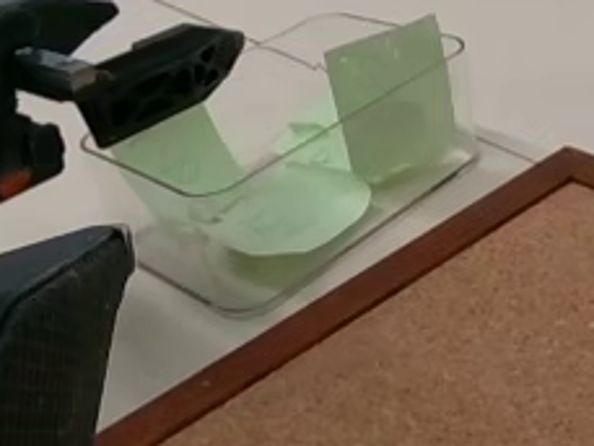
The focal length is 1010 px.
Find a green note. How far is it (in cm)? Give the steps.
Position in the image: (392, 86)
Edges: (338, 116), (451, 87)
Size in pixels = √((451 - 338)² + (116 - 87)²) = 117 px
True size ≈ 4.9 cm
Depth = focal length · true size / size in pixels = 1010 · 4.9 / 117 = 42.3 cm
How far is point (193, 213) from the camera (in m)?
0.380
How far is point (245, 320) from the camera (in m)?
0.368
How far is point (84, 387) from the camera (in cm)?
8.6
